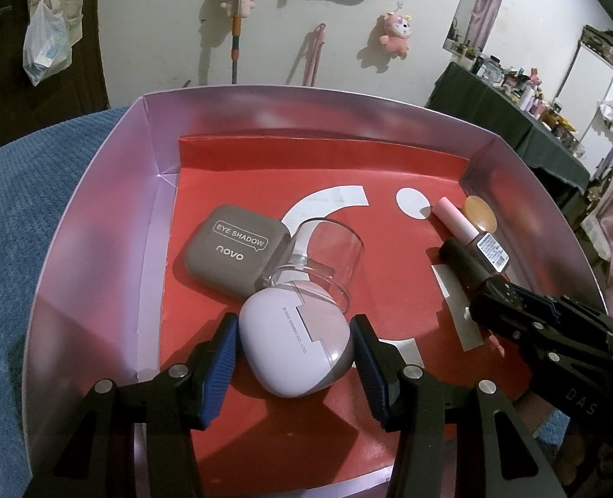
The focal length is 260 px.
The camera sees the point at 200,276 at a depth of 0.12 m.
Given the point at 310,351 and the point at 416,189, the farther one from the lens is the point at 416,189.
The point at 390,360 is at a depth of 0.08 m.
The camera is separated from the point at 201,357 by 0.08 m.
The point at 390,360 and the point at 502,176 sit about 0.23 m from each other.
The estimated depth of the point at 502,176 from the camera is 0.20 m.
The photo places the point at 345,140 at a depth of 0.18 m.
